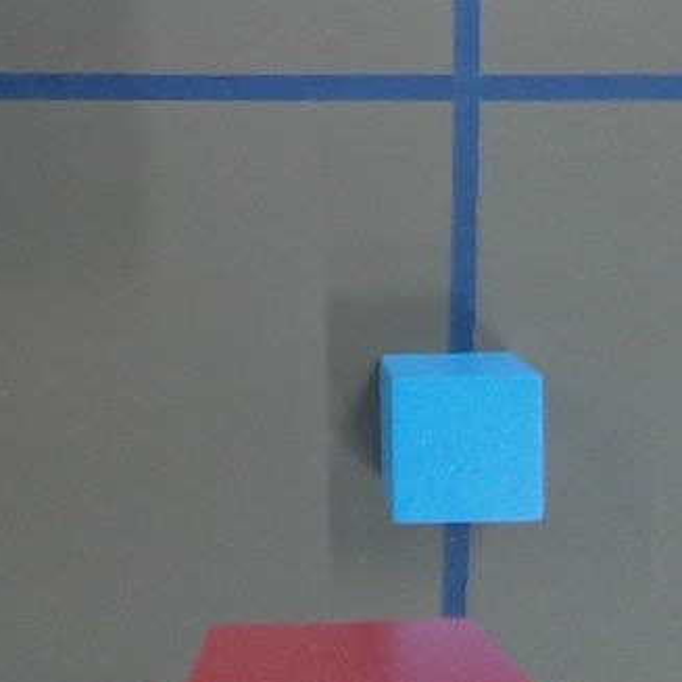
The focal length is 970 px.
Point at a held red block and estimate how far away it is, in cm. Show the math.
Position in the image: (361, 670)
Edge pixels: (195, 665), (514, 665)
Size in pixels = 514 - 195 = 319 px
Real size ≈ 5.1 cm
Depth = focal length · real size / size in pixels = 970 · 5.1 / 319 = 15.5 cm
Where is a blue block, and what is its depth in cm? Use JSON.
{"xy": [461, 434], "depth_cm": 32.6}
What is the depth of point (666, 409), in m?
0.371
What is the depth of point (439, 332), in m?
0.371
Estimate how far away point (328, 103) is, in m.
0.370
